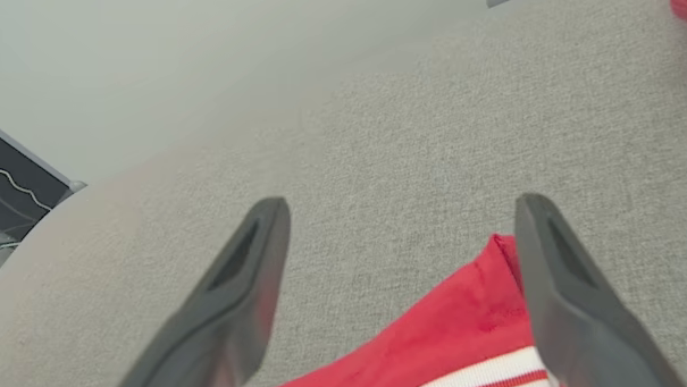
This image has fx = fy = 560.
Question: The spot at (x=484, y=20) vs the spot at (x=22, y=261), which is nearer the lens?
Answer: the spot at (x=484, y=20)

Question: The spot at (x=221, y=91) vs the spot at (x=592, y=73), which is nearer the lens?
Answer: the spot at (x=592, y=73)

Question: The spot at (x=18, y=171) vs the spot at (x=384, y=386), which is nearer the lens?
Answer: the spot at (x=384, y=386)

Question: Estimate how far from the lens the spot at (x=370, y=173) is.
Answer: roughly 13.4 inches

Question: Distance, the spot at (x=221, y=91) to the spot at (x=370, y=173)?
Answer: roughly 25.1 inches

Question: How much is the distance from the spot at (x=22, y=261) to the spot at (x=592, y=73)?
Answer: roughly 25.4 inches

